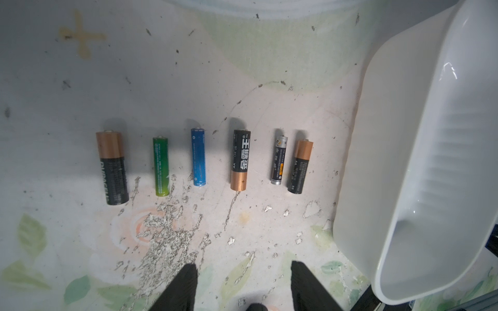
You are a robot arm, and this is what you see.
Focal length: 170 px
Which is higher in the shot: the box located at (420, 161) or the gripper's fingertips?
the box located at (420, 161)
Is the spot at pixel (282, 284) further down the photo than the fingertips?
yes
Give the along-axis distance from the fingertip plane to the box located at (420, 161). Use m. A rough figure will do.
approx. 0.14 m
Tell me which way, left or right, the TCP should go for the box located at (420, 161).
right
